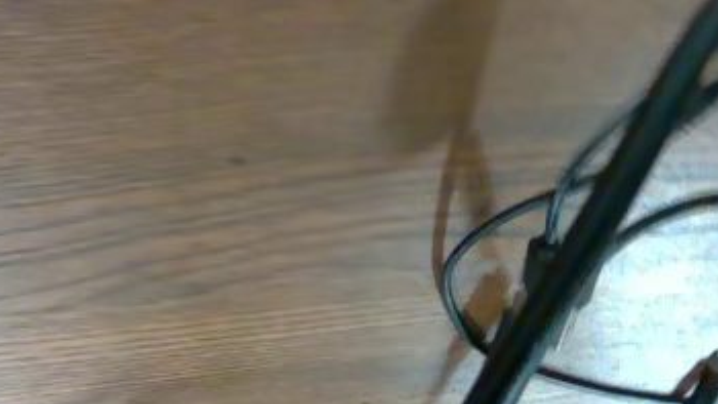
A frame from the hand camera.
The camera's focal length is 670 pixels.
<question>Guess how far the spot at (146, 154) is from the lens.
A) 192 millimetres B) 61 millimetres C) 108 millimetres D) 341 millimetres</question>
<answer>A</answer>
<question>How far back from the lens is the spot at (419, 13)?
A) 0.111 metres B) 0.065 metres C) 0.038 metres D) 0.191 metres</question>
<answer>D</answer>
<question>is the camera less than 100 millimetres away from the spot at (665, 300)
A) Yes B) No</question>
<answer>B</answer>
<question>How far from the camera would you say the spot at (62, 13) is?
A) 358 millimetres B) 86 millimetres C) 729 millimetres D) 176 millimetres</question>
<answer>D</answer>
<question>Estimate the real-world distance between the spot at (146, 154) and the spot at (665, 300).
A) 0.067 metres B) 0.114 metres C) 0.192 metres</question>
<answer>C</answer>
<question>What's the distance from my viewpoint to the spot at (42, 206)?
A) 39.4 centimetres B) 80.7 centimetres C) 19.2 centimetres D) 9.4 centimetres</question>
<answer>C</answer>
